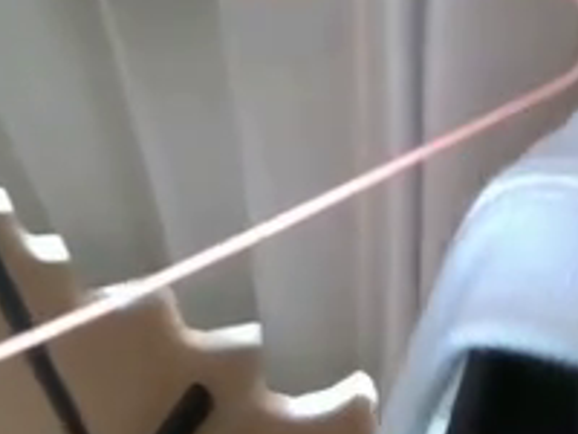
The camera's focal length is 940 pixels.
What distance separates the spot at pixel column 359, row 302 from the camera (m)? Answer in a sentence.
In camera coordinates, the spot at pixel column 359, row 302 has a depth of 1.163 m.
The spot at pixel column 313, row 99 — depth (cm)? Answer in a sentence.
The distance from the camera to the spot at pixel column 313, row 99 is 89.5 cm.
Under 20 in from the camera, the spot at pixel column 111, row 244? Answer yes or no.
no
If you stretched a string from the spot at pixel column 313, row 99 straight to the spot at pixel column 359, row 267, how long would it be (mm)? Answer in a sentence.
In the real scene, the spot at pixel column 313, row 99 and the spot at pixel column 359, row 267 are separated by 276 mm, point to point.
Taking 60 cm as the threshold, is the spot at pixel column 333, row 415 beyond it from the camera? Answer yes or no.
yes
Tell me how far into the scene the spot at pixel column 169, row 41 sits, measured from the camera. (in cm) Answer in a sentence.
Measured from the camera, the spot at pixel column 169, row 41 is 94.3 cm away.
